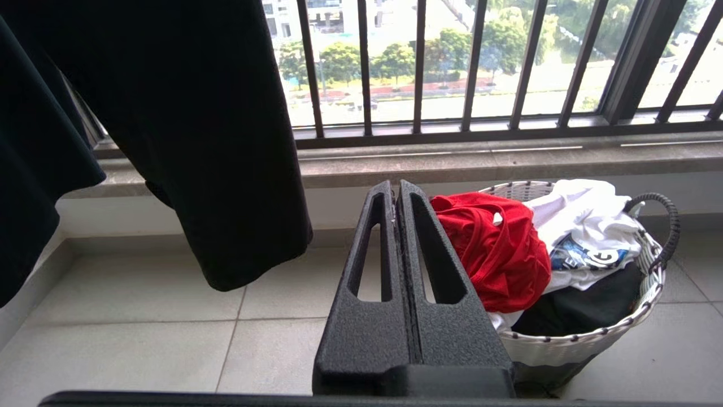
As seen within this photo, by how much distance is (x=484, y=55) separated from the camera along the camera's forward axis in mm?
871

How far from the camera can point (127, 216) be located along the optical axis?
1.052 meters

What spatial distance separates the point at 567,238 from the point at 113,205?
1.127 meters

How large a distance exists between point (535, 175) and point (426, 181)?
277 millimetres

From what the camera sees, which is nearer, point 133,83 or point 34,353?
point 133,83

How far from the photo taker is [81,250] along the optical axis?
115.0cm

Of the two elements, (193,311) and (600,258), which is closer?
(600,258)

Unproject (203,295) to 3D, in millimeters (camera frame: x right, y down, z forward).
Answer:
(-438, 244, 1026)

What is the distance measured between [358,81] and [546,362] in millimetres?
719

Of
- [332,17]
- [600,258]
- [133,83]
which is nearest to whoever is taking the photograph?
[133,83]

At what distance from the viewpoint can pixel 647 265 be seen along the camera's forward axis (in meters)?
0.611

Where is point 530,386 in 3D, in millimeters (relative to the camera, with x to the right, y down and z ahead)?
(333, 350, 716)

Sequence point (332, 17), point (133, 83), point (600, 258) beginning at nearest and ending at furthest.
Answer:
point (133, 83) < point (600, 258) < point (332, 17)

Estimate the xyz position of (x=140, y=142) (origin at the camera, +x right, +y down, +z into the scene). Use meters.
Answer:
(-0.191, -0.057, 0.318)

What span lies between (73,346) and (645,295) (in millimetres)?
1251

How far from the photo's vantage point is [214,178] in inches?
12.94

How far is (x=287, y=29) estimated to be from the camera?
2.743 feet

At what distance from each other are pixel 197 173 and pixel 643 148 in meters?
1.086

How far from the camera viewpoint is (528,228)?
550mm

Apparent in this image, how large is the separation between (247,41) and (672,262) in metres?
1.223

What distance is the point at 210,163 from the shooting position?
319 millimetres

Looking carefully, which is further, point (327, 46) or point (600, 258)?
point (327, 46)

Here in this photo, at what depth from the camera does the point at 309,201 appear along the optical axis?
1.003 m
